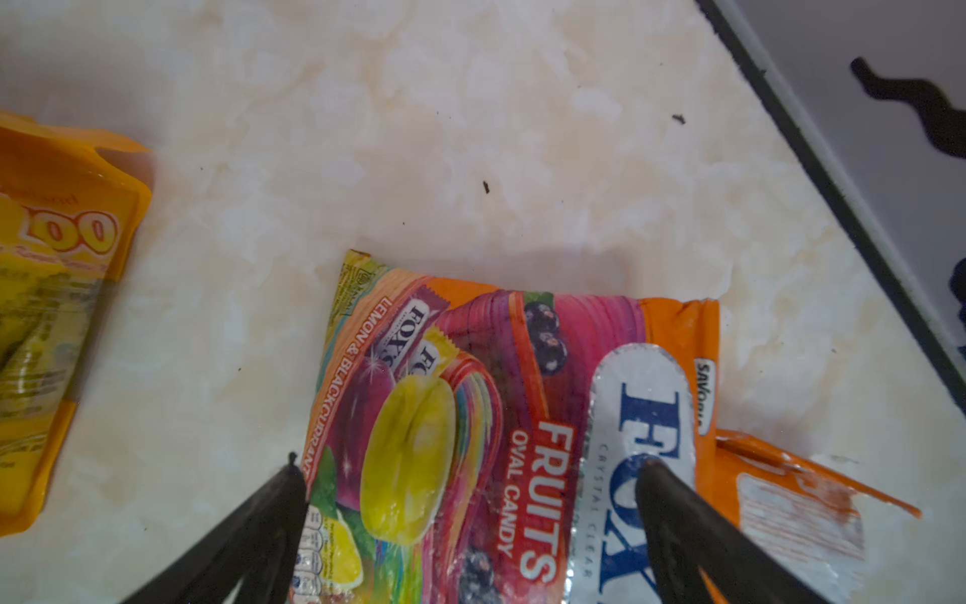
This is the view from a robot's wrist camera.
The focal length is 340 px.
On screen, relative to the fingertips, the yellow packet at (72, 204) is higher.
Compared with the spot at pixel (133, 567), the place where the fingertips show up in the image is higher.
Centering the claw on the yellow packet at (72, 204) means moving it 15.0 centimetres left and 5.5 centimetres up.
